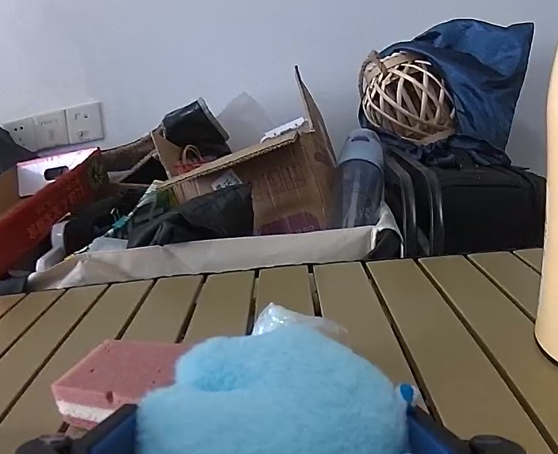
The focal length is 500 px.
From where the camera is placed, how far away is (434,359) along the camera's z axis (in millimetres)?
339

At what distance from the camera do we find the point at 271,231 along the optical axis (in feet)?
2.329

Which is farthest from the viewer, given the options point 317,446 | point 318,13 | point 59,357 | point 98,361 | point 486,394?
point 318,13

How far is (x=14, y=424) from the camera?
0.300m

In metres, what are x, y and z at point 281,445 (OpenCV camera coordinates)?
(0.001, 0.048, 0.104)

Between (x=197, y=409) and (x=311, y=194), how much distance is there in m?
0.615

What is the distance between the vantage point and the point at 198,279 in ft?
1.845

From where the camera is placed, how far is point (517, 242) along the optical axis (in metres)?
0.733

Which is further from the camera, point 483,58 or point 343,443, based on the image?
point 483,58

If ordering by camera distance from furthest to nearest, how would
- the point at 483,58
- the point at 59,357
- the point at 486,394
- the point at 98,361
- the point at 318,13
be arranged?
the point at 318,13, the point at 483,58, the point at 59,357, the point at 98,361, the point at 486,394

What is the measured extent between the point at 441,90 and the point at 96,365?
0.814 m

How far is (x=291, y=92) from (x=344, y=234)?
21.87 inches

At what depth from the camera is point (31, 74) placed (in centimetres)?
105.8

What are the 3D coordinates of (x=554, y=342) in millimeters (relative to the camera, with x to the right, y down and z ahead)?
(194, 75, 307)

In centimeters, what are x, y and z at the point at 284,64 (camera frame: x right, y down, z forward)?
(1.2, -35.6, 106.1)

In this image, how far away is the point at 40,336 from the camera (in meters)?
0.451

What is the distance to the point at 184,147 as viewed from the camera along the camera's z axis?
3.036ft

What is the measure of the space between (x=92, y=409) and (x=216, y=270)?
331mm

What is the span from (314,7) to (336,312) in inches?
32.21

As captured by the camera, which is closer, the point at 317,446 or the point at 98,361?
the point at 317,446

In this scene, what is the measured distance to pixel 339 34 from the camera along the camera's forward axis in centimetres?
104.3

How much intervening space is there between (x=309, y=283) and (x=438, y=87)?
596 mm

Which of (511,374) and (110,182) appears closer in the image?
(511,374)
